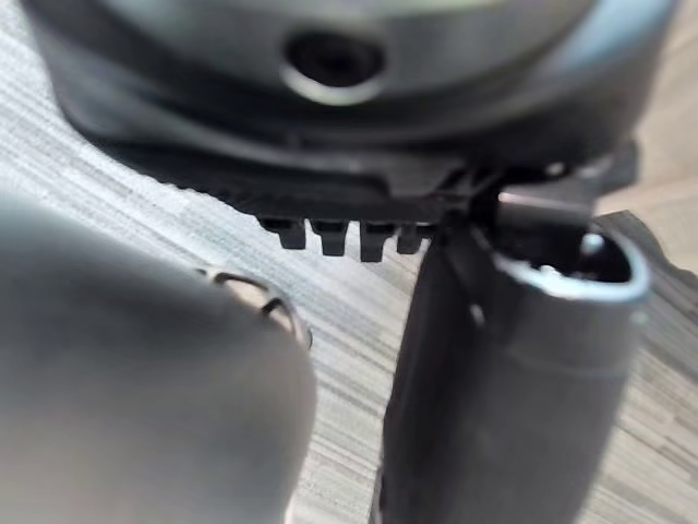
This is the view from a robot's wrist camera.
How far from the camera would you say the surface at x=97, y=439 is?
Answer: about 9.9 centimeters
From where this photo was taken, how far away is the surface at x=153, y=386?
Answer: about 11.9 centimeters
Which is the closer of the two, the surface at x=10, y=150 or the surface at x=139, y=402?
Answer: the surface at x=139, y=402
